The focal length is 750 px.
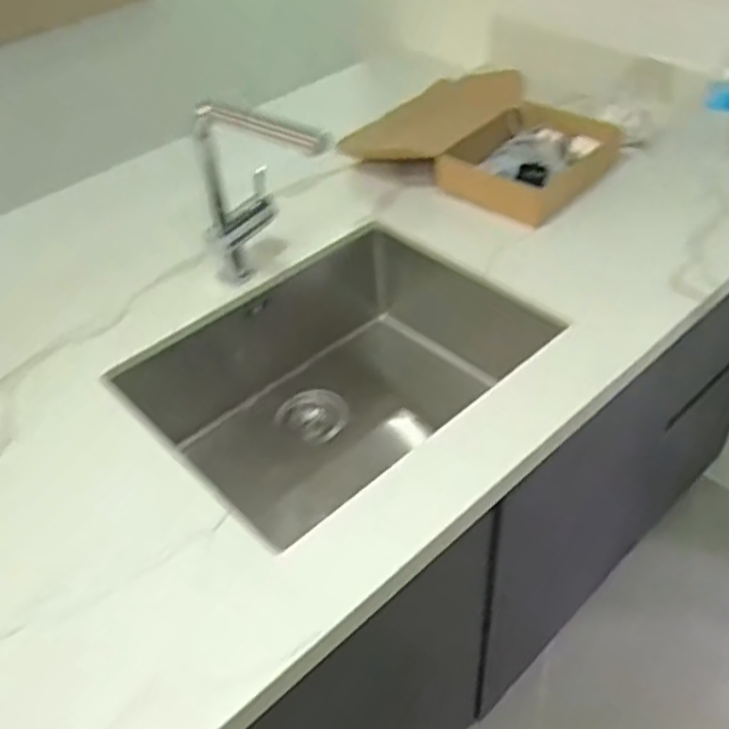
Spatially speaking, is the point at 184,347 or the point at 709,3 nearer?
the point at 184,347

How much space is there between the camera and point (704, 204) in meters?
1.213

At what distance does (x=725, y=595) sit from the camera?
1555mm

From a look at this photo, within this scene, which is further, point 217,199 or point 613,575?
point 613,575

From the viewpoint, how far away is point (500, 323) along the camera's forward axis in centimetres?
191.4

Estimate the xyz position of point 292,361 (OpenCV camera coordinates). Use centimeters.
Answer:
(-13.1, -0.6, 136.1)

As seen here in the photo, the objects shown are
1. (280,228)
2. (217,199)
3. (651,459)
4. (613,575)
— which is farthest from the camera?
(613,575)

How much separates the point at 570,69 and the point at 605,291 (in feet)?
2.182

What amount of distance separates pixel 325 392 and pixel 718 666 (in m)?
0.959

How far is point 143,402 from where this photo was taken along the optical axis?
114.0 centimetres

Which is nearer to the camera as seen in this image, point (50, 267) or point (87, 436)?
point (87, 436)

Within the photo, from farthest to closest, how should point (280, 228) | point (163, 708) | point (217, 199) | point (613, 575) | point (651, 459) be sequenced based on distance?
point (613, 575), point (651, 459), point (280, 228), point (217, 199), point (163, 708)

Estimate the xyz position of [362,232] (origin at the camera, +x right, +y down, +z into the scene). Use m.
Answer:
(-0.004, -0.231, 1.315)

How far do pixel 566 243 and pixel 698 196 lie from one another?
22.5cm

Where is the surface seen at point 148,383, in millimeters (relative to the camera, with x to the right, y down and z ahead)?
(-324, 29, 1127)

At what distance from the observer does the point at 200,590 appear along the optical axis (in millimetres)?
808

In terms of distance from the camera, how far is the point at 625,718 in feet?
4.856

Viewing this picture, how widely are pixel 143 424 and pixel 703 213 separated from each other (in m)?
0.939

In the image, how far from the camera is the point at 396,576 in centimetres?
80.5

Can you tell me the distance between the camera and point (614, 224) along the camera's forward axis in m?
1.195

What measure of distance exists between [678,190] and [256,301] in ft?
2.298

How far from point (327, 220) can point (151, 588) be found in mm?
706

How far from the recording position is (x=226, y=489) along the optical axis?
3.857 ft
